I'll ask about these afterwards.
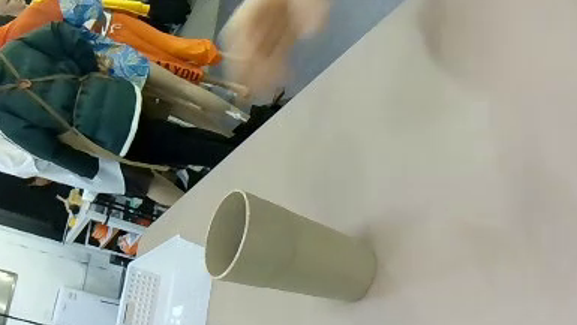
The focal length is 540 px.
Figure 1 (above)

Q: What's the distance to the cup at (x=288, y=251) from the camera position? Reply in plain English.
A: The cup at (x=288, y=251) is at a depth of 18.9 in.
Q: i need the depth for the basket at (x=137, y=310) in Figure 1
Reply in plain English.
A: The z-distance from the camera to the basket at (x=137, y=310) in Figure 1 is 41.1 in.
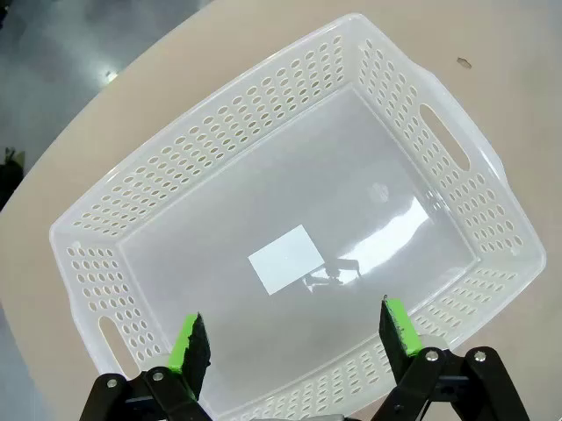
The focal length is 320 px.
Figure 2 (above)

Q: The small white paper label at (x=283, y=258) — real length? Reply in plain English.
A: At full length, the small white paper label at (x=283, y=258) measures close to 2.0 in.
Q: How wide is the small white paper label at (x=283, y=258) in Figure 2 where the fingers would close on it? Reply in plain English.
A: To grasp the small white paper label at (x=283, y=258) in Figure 2, the gripper must open about 1.4 in.
